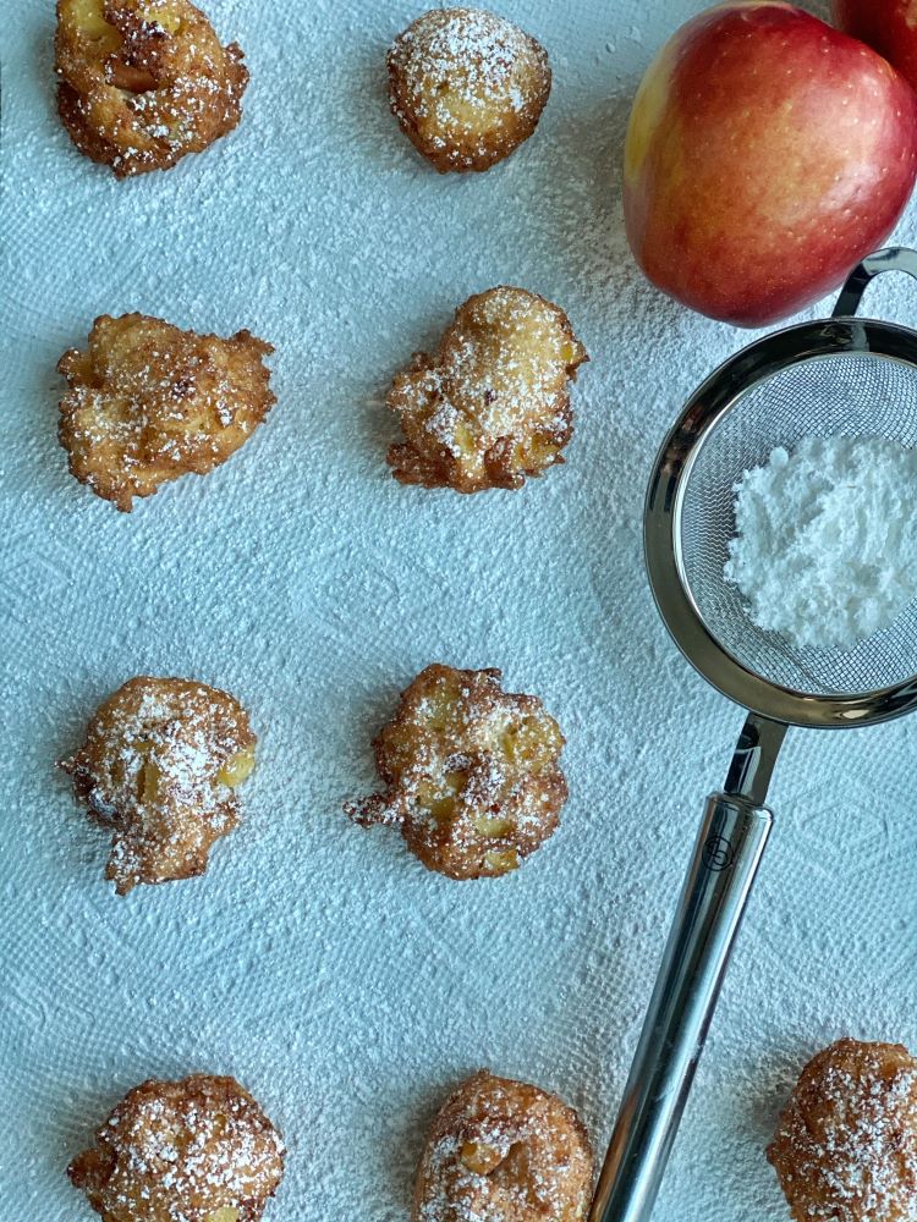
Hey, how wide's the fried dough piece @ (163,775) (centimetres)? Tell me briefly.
Just about 4.3 cm.
